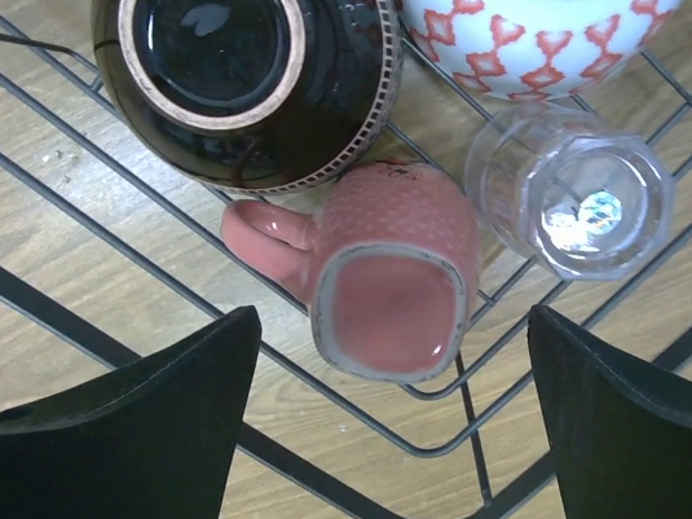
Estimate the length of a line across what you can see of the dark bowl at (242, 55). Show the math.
Actual size: about 10.1 cm
Edges: (98, 66), (400, 66)
Size in pixels = 400 - 98 = 302 px
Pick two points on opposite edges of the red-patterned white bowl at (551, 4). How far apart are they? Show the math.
Actual size: about 9.3 cm
Edges: (402, 19), (666, 19)
Size in pixels = 666 - 402 = 264 px
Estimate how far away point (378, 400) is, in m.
0.284
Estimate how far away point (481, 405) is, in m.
0.286
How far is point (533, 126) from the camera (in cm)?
17.6
